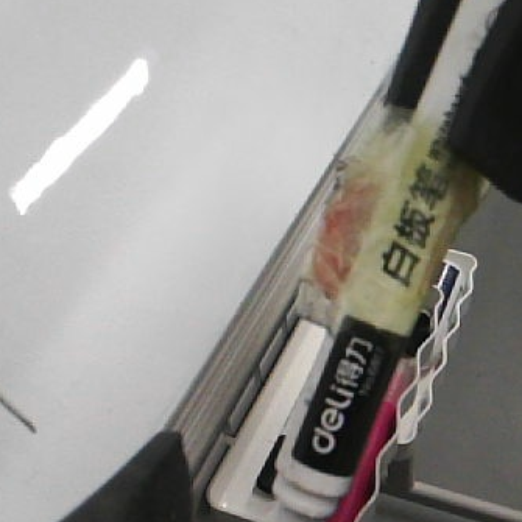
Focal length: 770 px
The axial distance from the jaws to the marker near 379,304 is 4 cm.
